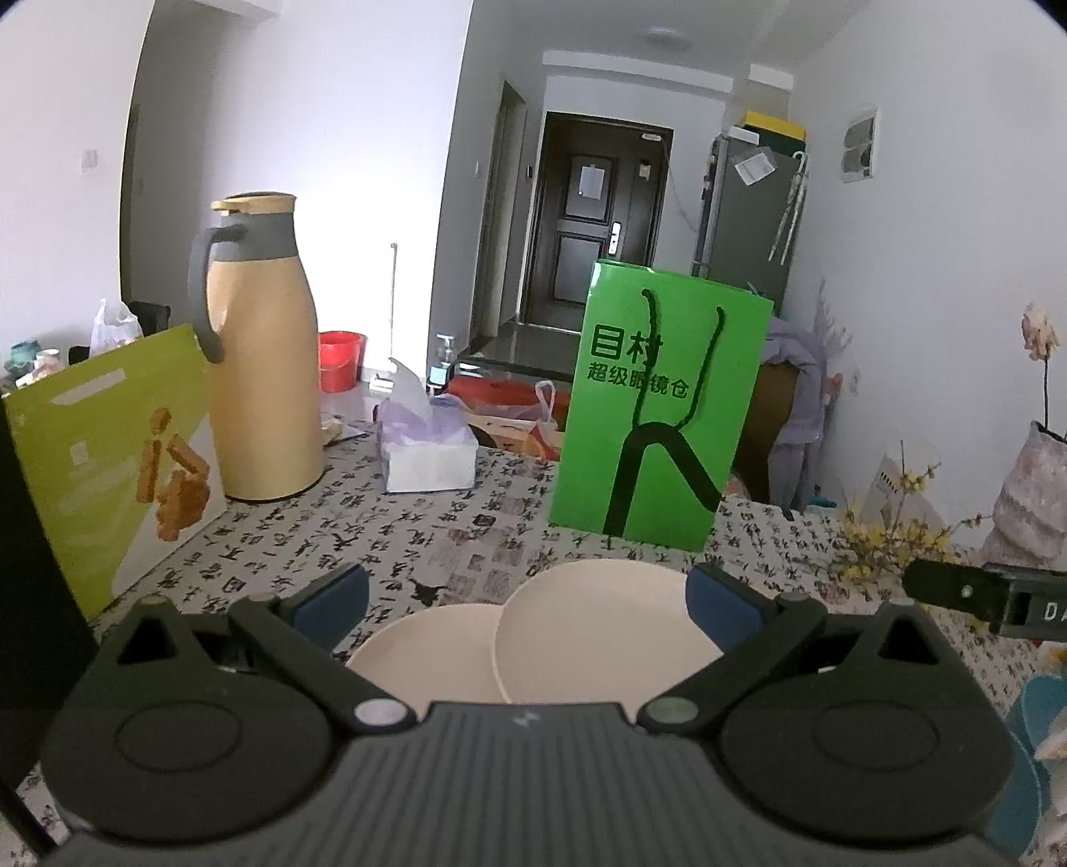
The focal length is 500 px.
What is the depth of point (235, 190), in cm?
265.7
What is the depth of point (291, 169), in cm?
254.0
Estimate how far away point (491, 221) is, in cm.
377.7
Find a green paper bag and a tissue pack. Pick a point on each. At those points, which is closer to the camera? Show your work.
Green paper bag: at (657, 407), depth ~ 47.9 cm
Tissue pack: at (427, 447), depth ~ 54.6 cm
Comparison: 47.9 < 54.6
Answer: green paper bag
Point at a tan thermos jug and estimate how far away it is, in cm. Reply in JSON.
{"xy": [257, 381], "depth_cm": 44.5}
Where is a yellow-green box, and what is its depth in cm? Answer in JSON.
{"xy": [101, 461], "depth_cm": 29.4}
